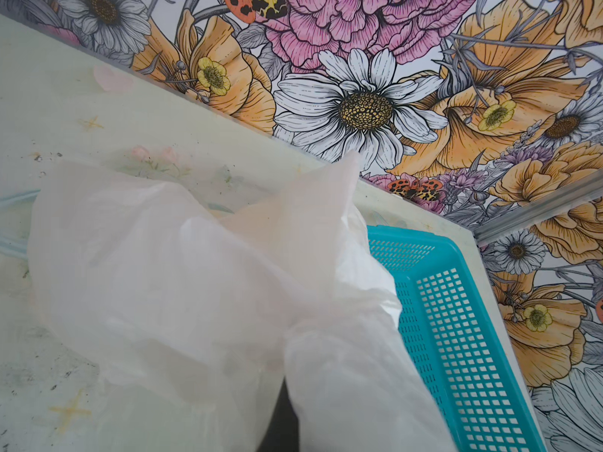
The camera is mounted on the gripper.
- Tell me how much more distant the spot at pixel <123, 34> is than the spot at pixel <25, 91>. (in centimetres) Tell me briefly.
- Just about 7.3 centimeters.
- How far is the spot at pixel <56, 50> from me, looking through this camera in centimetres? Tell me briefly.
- Around 38.3 centimeters.
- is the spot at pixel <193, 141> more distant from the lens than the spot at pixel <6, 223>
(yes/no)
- yes
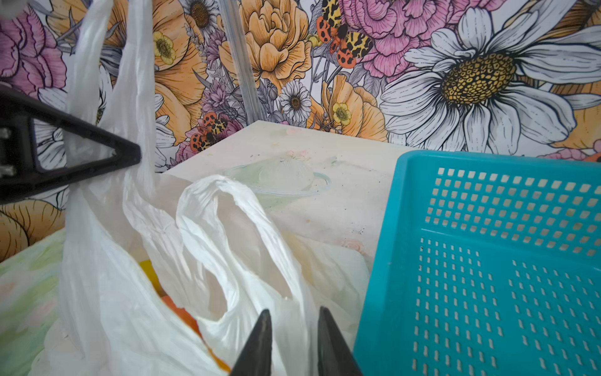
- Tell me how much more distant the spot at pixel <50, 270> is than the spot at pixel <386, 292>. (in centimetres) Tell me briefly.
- Just about 21.6 centimeters.
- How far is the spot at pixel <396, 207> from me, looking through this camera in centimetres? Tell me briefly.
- Around 21.2 centimeters.
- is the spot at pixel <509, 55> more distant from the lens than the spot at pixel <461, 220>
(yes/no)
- yes
